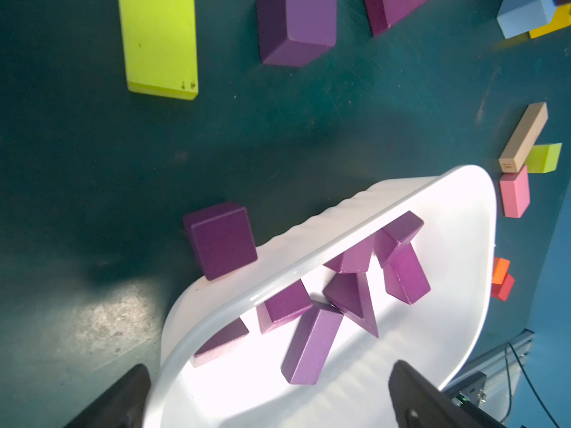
Operator: Compute the depth of the point at <19, 171> in camera coordinates. Reply in plain English.
Robot: Its depth is about 9.5 centimetres.
Operator: need distance the point at <309, 324> to the point at <70, 55>
Reply in plain English.
Robot: About 19.4 centimetres apart.
Operator: is the point at <70, 55> further away than 22 centimetres from cam
True or false?
Robot: false
Operator: How far does the point at <261, 103> sit from the point at <537, 368>? Reply in plain English.
Robot: The distance is about 76.2 centimetres.
Operator: How much extra distance from the camera does the point at <261, 103> have compared with the point at <25, 96>? Reply in plain English.
Robot: by 5.1 centimetres
Operator: distance from camera to the point at <537, 368>? Reply in plain English.
Robot: Close to 52.5 centimetres.
Operator: distance camera the point at <309, 324>
Reply in plain English.
Robot: 17.8 centimetres from the camera.
Operator: Determine whether the point at <49, 237> is positioned at a distance of less than 7 centimetres from the camera. True or false?
Robot: false
